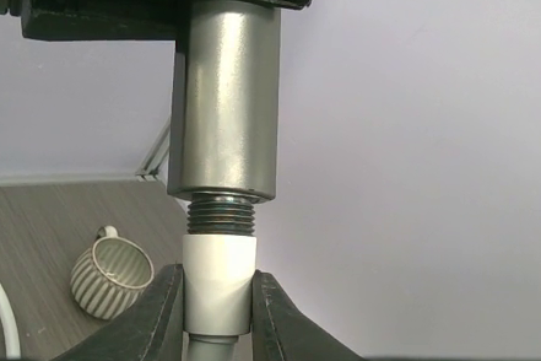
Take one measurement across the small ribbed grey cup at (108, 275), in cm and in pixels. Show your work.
Actual span ≈ 10.9 cm
Opposite edges: (83, 309), (134, 243)
Apparent span = √((134 - 83)² + (309 - 243)²) = 83 px
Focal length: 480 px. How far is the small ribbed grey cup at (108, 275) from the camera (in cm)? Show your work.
Depth = focal length × actual span / apparent span = 480 × 10.9 / 83 = 63.0 cm
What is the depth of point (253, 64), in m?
0.14
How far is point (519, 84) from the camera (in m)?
0.59
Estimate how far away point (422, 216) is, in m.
0.68
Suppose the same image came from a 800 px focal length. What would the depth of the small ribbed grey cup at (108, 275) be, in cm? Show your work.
Depth = focal length × actual span / apparent span = 800 × 10.9 / 83 = 105.1 cm
